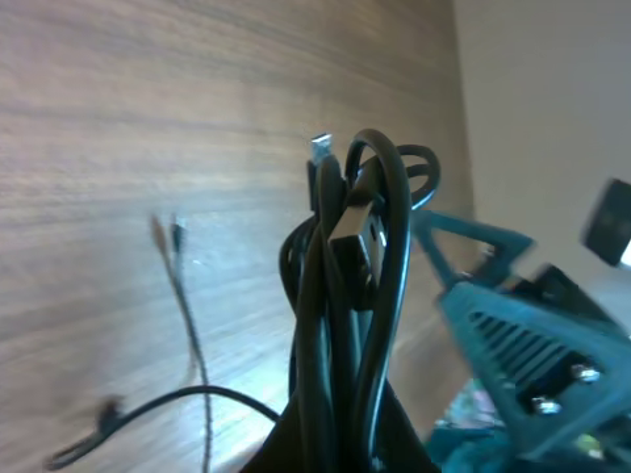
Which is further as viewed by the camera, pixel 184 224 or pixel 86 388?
pixel 184 224

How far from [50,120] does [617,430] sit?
38.4 centimetres

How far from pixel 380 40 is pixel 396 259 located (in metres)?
0.596

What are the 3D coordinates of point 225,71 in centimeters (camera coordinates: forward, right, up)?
(39.0, -8.0, 14.8)

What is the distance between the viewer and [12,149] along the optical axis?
10.48 inches

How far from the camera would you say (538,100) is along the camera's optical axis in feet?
2.479

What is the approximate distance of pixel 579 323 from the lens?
0.160 metres

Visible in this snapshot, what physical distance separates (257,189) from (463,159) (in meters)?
0.543

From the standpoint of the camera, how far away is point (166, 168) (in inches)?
13.46

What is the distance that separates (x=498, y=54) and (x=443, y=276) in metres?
0.689

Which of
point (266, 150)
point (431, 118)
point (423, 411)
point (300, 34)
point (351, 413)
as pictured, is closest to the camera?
point (351, 413)

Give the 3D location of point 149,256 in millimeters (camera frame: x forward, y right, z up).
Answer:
(327, -123, -15)

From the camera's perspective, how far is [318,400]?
7.3 centimetres

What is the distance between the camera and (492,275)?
0.269 metres

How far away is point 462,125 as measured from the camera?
82.5 cm

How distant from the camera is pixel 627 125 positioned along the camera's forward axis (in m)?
0.676

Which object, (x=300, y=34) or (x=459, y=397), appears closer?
(x=300, y=34)
